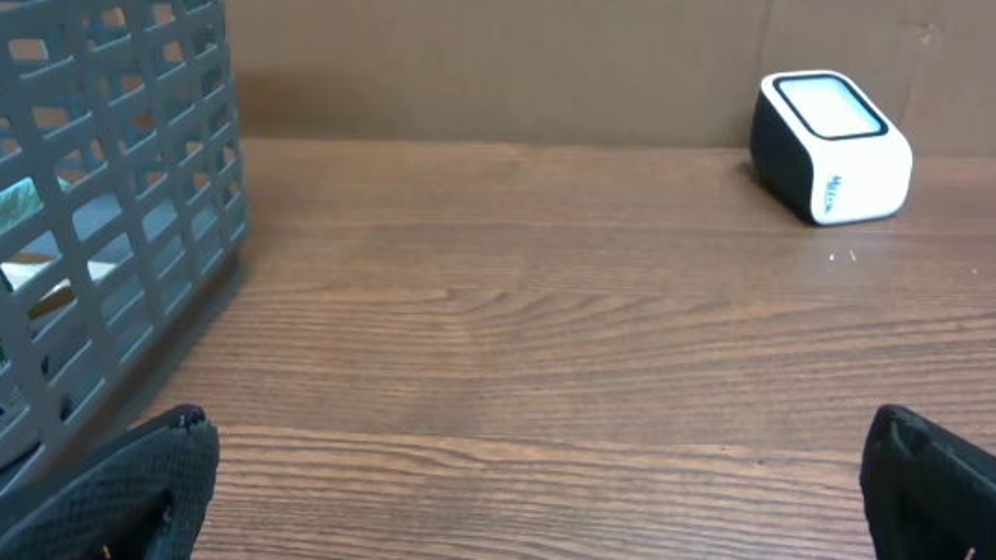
Operator: Gripper vs the grey basket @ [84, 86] in the camera picture: move up or move down to point straight at it?
Robot: up
Operator: Should the hand be moved left or right to match up with the grey basket?
Robot: left
Operator: From the tips of the fingers, how far forward along the approach axis is the grey basket in cm? Number only.
Robot: 16.5
